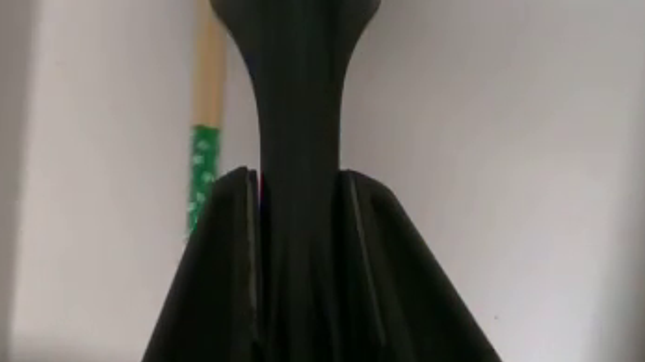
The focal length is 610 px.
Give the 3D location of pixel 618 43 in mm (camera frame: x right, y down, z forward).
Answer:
(135, -63, 300)

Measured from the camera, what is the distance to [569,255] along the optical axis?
0.300 metres

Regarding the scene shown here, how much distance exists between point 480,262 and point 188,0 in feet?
0.627

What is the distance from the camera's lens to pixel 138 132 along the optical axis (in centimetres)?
30.3

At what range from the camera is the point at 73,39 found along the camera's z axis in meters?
0.300

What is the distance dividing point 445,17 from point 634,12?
0.085 metres

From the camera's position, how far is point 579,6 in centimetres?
30.1

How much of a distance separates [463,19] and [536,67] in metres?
0.041

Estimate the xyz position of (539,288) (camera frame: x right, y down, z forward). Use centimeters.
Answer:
(10.2, 5.2, 30.0)

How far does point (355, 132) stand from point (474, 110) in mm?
57

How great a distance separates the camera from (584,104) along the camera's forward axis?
300 mm

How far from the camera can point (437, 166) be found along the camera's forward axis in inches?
11.82

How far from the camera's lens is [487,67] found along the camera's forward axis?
0.301 metres

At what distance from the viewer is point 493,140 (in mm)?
300

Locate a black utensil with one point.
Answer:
(294,78)
